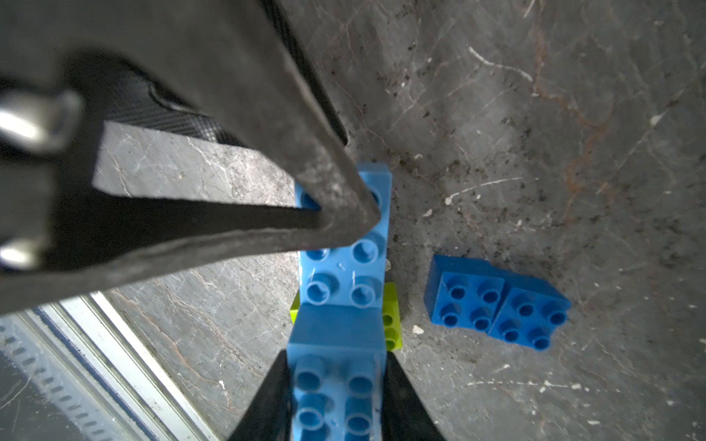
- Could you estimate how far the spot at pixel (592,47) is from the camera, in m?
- Somewhere near 0.103 m.
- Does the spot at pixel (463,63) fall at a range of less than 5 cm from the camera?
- no
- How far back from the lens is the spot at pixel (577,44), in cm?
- 10.4 cm, roughly.
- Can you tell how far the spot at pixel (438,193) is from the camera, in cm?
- About 13.0 cm from the camera.
